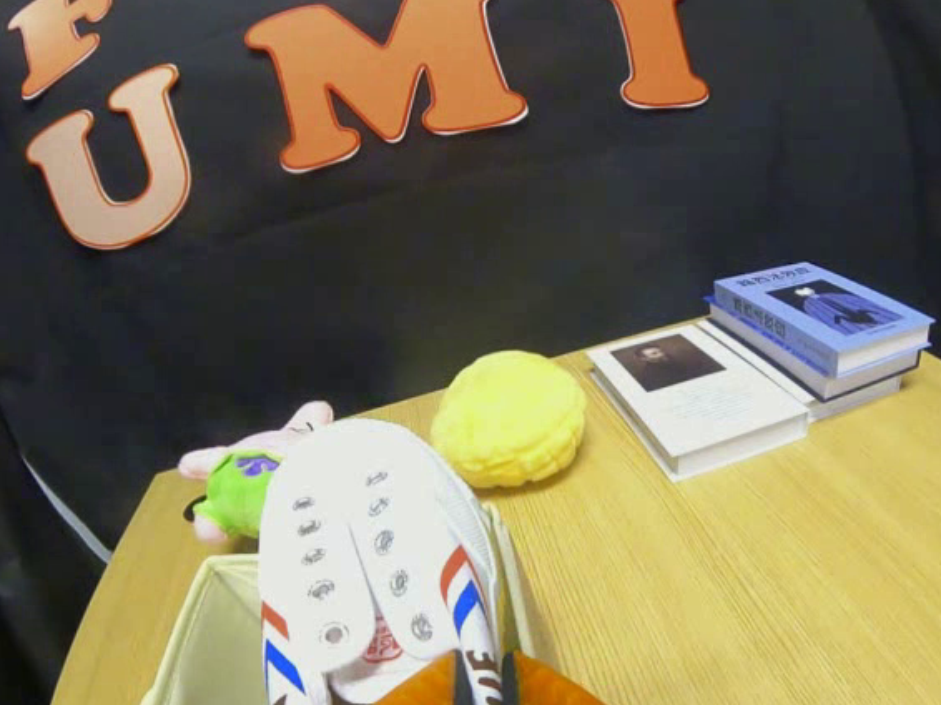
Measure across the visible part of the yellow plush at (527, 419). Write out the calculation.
Physical span ≈ 14.4 cm
Opposite edges: (434, 419), (582, 419)
Span in the image = 582 - 434 = 148 px
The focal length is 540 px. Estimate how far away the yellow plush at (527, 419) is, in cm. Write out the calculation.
Distance from the camera = focal length * physical span / span in the image = 540 * 14.4 / 148 = 52.5 cm
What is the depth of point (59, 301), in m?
0.686
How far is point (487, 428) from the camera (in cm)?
50.3
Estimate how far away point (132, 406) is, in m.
0.821
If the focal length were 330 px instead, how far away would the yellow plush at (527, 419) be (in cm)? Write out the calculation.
Distance from the camera = focal length * physical span / span in the image = 330 * 14.4 / 148 = 32.1 cm
